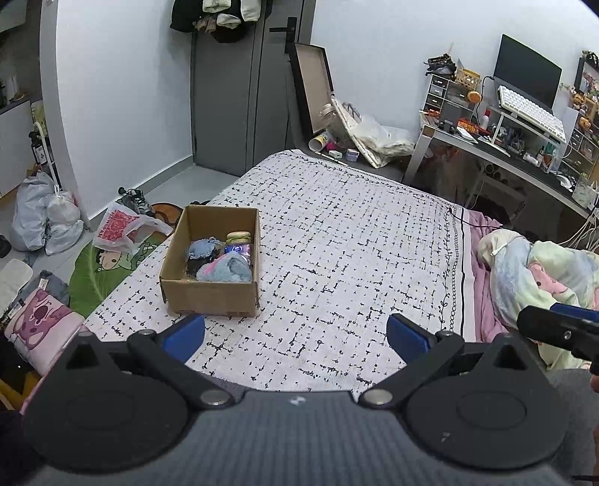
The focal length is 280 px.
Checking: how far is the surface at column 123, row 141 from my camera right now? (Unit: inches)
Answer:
46.4 inches, roughly.
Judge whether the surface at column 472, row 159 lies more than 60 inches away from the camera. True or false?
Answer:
False.
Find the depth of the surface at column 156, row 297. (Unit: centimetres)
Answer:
About 45.1 centimetres.
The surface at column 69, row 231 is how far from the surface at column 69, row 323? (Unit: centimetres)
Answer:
It's about 57.2 centimetres.
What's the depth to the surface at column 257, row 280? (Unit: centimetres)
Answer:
41.7 centimetres.
